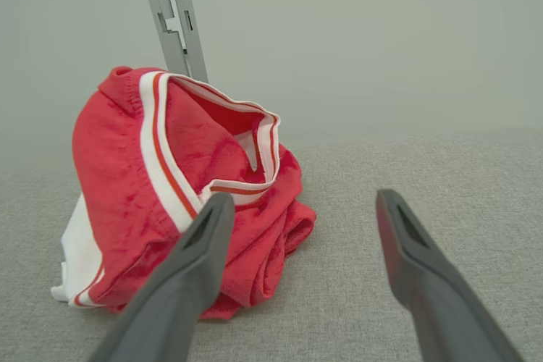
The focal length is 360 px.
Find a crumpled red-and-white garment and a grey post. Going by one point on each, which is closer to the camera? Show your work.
Crumpled red-and-white garment: at (140, 174), depth ≈ 18.6 cm
Grey post: at (172, 1), depth ≈ 66.5 cm
Depths: 18.6 < 66.5
Closer to the camera: crumpled red-and-white garment
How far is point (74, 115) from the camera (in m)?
0.765
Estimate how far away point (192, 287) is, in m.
0.079
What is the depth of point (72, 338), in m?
0.221
